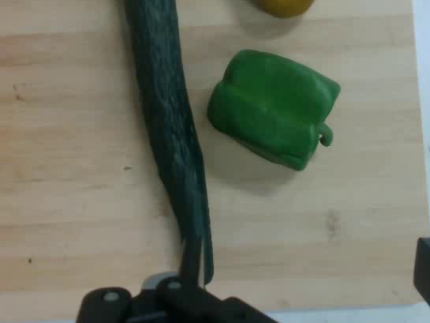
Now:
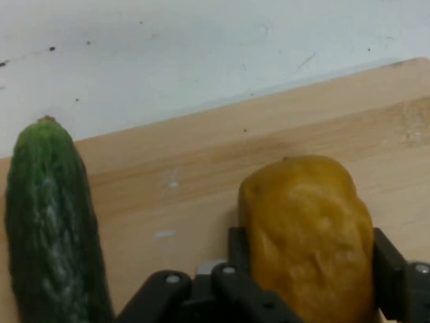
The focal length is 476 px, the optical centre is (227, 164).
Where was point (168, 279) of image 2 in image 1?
on the gripper
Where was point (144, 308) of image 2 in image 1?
on the gripper
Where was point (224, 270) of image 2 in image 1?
on the gripper
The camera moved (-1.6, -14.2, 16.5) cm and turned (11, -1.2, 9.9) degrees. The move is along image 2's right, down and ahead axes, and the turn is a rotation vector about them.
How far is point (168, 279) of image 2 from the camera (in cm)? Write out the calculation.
In image 1: it moves with the camera, so can't triangulate
Depth ≈ 13.2 cm
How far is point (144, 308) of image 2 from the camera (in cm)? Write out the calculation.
In image 1: it moves with the camera, so can't triangulate
Depth ≈ 11.7 cm
